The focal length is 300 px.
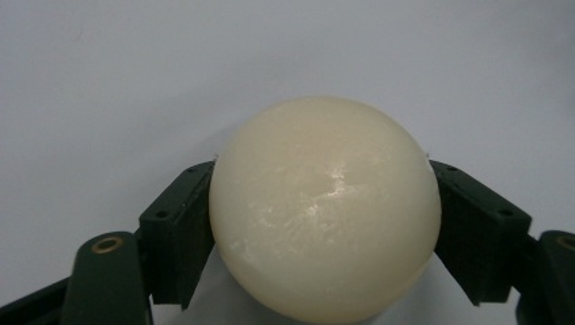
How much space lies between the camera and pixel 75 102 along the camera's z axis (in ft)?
0.431

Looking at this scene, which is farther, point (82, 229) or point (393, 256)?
point (82, 229)

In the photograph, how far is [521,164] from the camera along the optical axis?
0.406 ft

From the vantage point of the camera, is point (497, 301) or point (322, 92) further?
point (322, 92)

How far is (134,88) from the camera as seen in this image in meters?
0.135

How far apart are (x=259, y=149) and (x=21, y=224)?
0.332 feet

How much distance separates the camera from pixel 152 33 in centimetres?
15.1

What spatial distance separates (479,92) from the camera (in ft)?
0.459

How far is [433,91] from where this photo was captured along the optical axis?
13.9 cm

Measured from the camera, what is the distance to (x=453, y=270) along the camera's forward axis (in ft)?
0.258

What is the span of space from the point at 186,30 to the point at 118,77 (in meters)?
0.042

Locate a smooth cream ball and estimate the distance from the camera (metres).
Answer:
(323, 209), 0.063 metres

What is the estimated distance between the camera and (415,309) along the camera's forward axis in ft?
0.321

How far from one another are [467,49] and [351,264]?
14.6 centimetres

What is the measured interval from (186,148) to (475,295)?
10.9cm

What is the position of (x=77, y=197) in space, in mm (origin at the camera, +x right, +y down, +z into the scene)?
(-80, 13, 112)

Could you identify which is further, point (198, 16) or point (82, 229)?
point (198, 16)

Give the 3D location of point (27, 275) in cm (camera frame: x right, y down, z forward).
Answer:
(-8.8, 3.8, 9.9)
